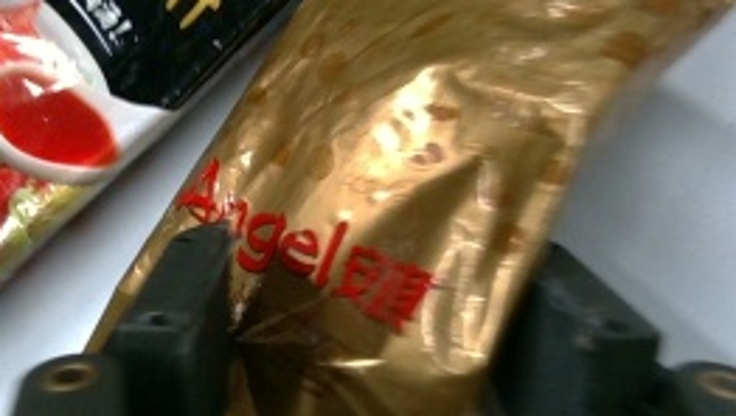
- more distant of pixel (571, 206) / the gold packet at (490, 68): Pixel (571, 206).
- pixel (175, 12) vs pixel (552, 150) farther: Pixel (175, 12).
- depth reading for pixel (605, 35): 83 mm.
